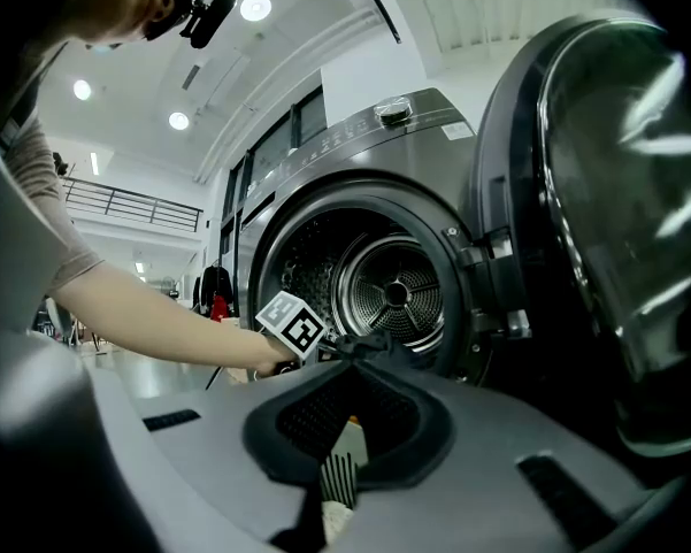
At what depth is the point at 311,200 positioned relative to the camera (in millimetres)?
317

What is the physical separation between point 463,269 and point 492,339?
3.26 inches

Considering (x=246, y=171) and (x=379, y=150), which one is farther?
(x=246, y=171)

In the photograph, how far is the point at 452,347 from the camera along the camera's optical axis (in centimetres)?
17.8

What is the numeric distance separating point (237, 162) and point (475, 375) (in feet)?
18.174

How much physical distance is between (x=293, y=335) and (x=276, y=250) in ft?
0.688

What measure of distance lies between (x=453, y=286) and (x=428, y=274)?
473 mm

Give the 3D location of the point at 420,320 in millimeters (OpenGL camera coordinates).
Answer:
(285, -168, -618)

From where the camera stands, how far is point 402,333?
0.648 metres

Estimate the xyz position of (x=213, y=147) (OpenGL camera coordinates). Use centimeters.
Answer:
(-332.5, 318.2, -311.9)

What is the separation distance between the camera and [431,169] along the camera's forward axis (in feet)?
0.636

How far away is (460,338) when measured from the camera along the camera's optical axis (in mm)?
175

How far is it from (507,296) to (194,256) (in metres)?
5.607

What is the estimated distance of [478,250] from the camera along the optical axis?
14.4cm

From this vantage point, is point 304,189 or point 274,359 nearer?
point 274,359

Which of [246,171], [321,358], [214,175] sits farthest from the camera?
[214,175]

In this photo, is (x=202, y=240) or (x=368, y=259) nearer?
(x=368, y=259)

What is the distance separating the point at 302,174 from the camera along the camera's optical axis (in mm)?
312

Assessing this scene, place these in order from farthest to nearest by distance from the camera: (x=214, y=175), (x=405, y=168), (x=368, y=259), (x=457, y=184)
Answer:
(x=214, y=175), (x=368, y=259), (x=405, y=168), (x=457, y=184)

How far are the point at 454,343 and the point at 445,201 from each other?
17.3cm

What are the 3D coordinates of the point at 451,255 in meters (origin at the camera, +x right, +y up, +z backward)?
(0.127, 0.025, -0.187)

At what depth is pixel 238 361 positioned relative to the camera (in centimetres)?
22.5

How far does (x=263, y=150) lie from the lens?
3172 mm
